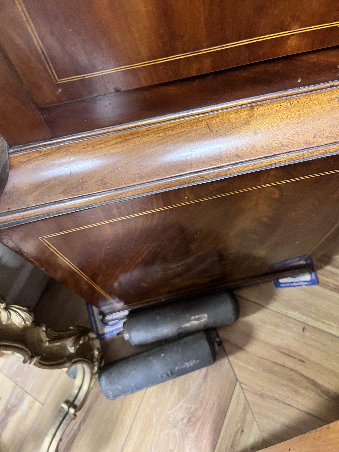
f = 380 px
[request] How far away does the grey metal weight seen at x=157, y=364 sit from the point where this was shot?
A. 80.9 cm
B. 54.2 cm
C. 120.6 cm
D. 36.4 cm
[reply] B
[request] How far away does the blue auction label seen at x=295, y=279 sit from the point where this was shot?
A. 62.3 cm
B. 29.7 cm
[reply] A
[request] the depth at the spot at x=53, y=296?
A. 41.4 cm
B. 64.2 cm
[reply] B
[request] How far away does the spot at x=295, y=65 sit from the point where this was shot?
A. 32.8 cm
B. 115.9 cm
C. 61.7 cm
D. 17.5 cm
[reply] A
